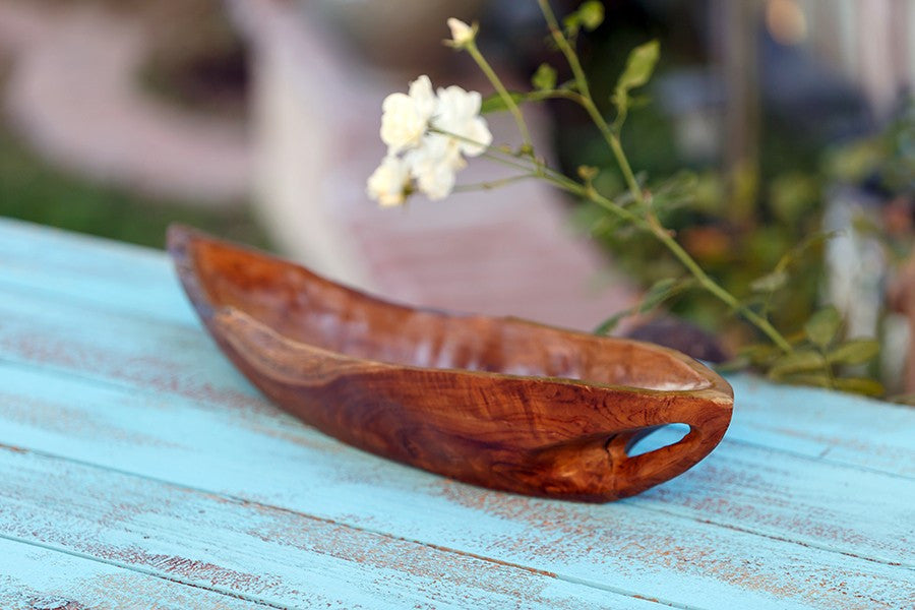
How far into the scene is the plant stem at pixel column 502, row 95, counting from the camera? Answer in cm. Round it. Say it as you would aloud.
One hundred thirty-one centimetres.
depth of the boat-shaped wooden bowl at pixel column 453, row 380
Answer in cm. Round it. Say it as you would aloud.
One hundred fifteen centimetres.
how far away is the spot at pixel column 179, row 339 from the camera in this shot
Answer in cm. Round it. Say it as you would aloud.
One hundred forty-five centimetres.
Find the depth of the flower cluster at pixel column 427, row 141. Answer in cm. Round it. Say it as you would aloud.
One hundred twenty-nine centimetres.
